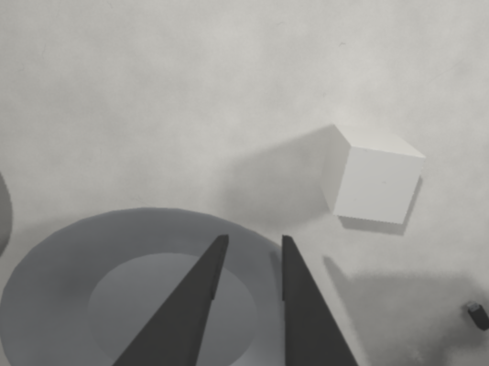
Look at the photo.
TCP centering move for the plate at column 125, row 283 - Left: 0.10 metres and down: 0.09 metres.
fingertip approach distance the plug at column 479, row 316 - 0.09 metres.
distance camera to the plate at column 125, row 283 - 0.23 metres.
